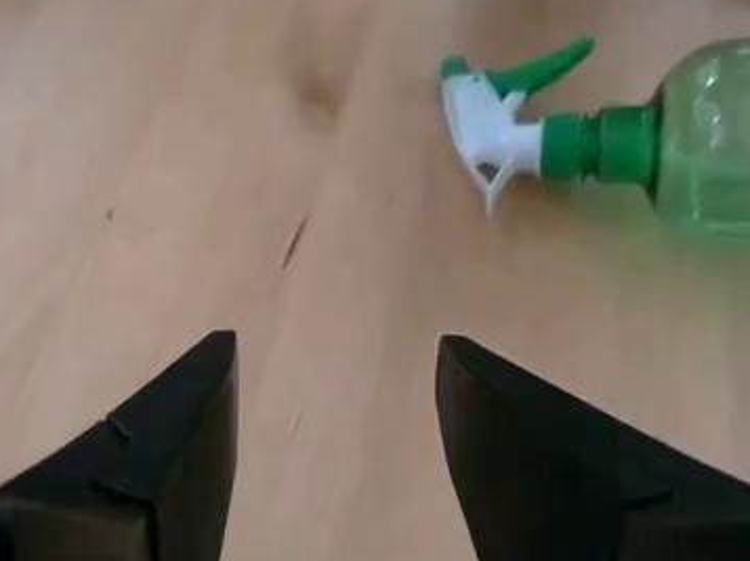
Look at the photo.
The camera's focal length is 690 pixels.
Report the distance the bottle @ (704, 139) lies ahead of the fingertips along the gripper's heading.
Close to 0.172 m.
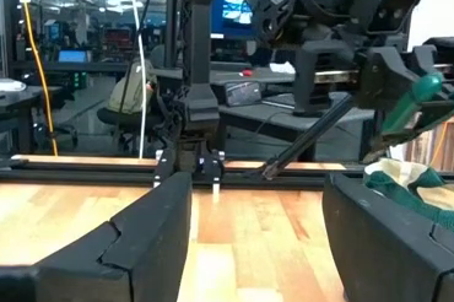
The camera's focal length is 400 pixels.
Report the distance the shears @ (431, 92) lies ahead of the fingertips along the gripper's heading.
Close to 0.216 m.
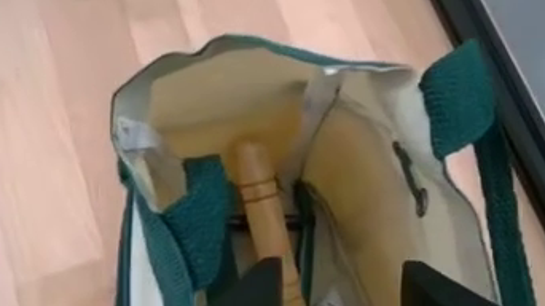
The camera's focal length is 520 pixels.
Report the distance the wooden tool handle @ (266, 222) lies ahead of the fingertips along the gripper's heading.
Close to 0.128 m.
